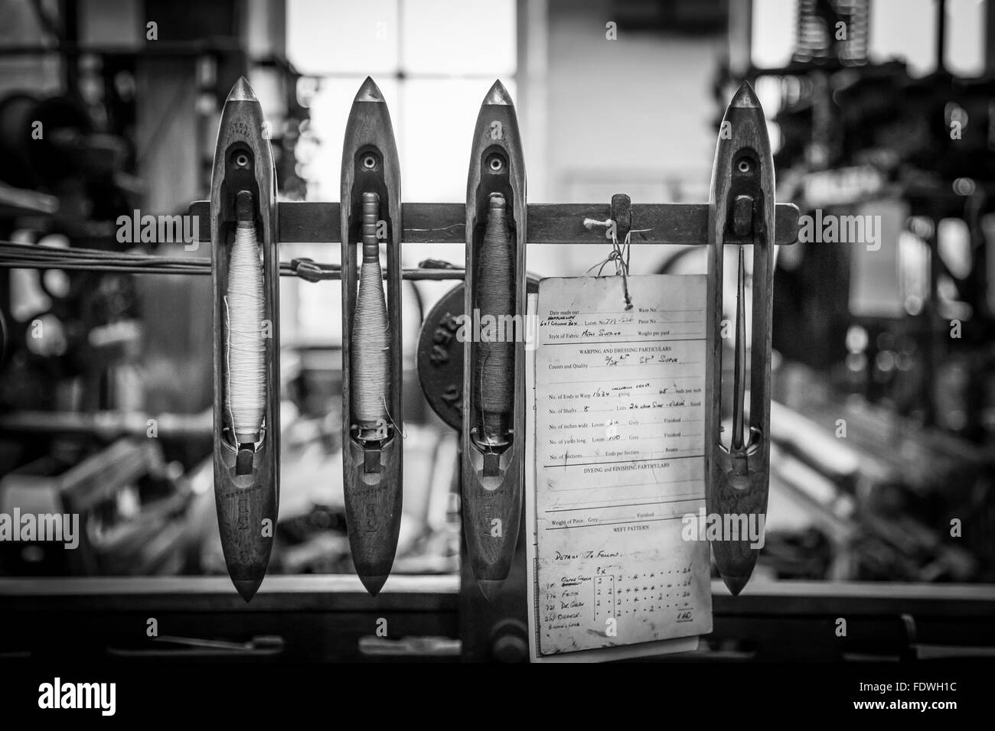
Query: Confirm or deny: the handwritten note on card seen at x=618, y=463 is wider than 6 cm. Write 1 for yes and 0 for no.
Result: 1
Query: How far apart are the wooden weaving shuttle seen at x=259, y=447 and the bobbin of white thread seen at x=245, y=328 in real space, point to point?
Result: Approx. 9.5 cm
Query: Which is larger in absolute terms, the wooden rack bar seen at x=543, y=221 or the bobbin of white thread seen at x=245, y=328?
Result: The wooden rack bar
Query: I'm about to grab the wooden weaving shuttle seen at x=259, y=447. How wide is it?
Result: Approx. 5.0 cm
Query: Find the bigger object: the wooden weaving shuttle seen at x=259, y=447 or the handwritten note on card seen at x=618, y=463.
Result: The wooden weaving shuttle
